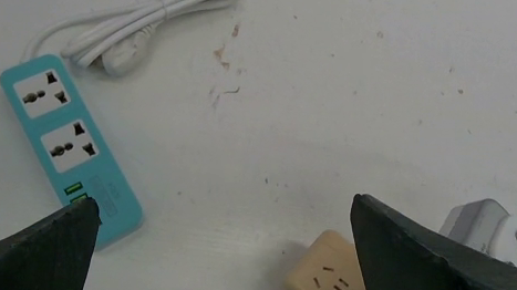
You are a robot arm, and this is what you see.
Is there more horizontal room between the power strip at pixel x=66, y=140 and the left edge of the photo than between it and the right edge?
No
To approach the power strip from its side facing away from the gripper, should you come in from the right or left, in the camera's view?
Left
